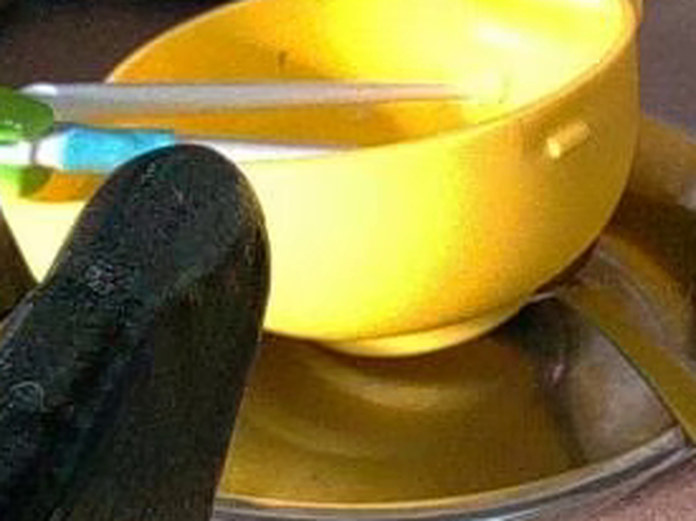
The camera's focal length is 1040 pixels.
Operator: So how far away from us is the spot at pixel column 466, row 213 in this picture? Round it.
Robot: 17 cm.
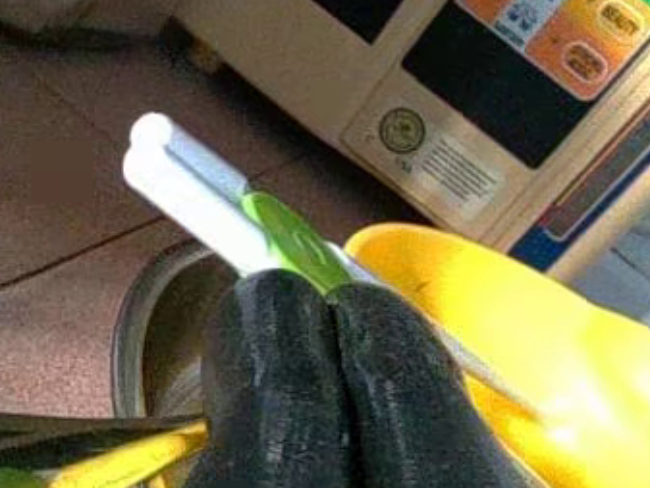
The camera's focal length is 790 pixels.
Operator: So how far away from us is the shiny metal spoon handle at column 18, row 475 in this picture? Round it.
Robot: 8 cm.
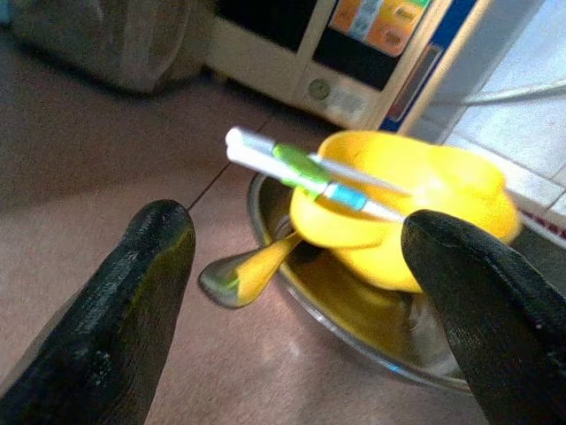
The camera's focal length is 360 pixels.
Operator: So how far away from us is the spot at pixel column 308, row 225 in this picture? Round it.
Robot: 15 cm.
